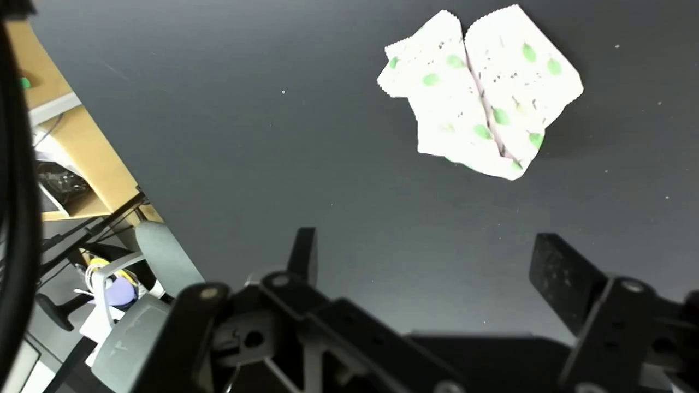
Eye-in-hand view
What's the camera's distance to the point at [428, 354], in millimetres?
Depth: 78 millimetres.
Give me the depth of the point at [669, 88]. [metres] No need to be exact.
I'd estimate 0.32 metres.
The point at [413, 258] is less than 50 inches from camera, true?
Yep.
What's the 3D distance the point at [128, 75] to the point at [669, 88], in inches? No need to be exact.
About 24 inches apart.
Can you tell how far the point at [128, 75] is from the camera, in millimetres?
It's roughly 537 millimetres from the lens.
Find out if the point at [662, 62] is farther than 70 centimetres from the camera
Nope.
